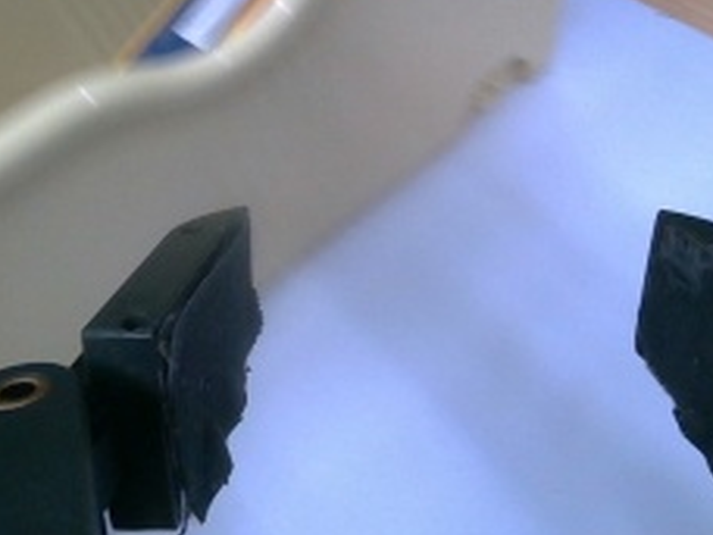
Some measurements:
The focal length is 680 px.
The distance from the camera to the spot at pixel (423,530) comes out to 25.8 centimeters.
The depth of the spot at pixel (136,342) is 7.0 centimeters.
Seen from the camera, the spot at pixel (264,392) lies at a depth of 29.7 centimeters.
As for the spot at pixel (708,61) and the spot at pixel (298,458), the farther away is the spot at pixel (708,61).
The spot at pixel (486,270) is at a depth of 30.3 centimeters.
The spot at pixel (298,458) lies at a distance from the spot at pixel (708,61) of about 27.7 centimeters.
